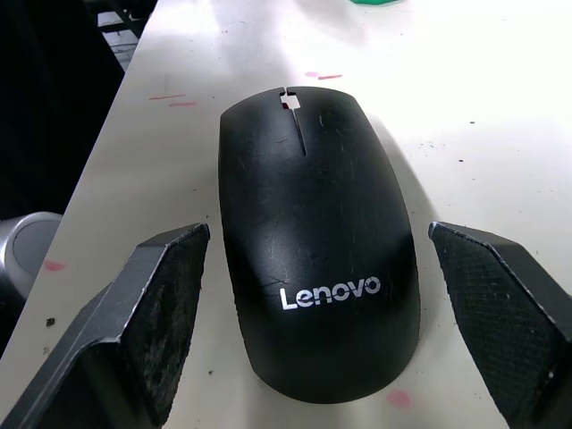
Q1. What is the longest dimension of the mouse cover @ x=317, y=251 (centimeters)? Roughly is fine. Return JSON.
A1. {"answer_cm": 11}

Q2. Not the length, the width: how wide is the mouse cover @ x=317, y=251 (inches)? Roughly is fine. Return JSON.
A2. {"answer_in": 2}

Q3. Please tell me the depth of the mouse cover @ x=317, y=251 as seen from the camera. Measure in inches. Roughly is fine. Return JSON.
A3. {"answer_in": 4}

